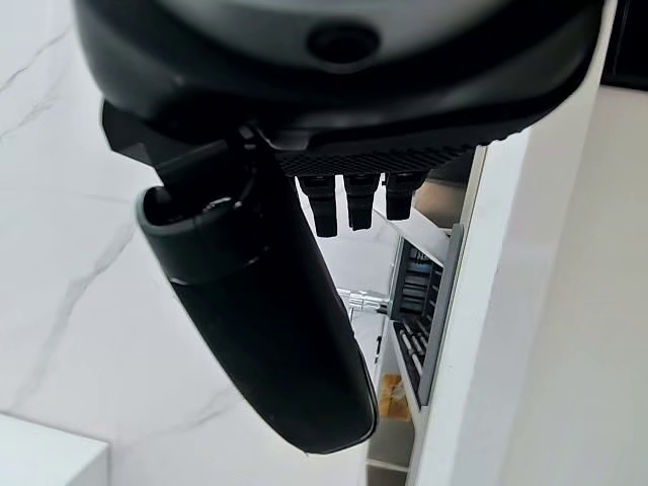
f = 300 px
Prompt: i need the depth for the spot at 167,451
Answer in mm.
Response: 893 mm

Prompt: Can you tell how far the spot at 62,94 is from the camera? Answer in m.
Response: 0.793 m

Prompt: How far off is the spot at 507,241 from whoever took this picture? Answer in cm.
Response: 23.6 cm

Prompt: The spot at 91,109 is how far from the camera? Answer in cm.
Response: 79.6 cm

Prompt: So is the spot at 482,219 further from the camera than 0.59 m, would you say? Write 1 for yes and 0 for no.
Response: 0

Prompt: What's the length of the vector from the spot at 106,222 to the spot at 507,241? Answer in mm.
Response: 940 mm

